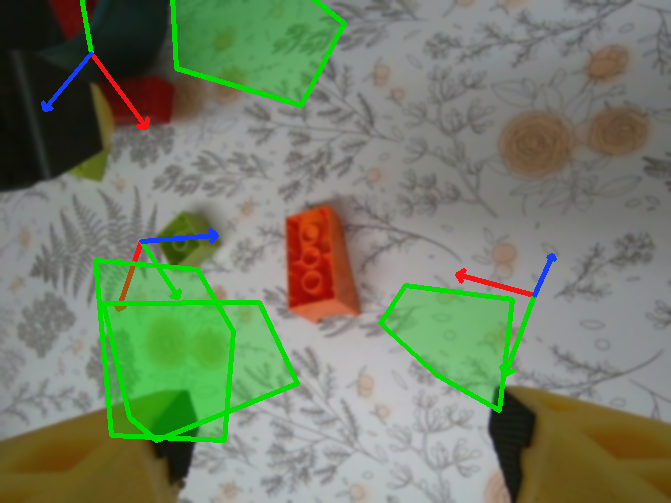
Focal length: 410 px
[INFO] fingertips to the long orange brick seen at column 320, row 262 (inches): 6.1
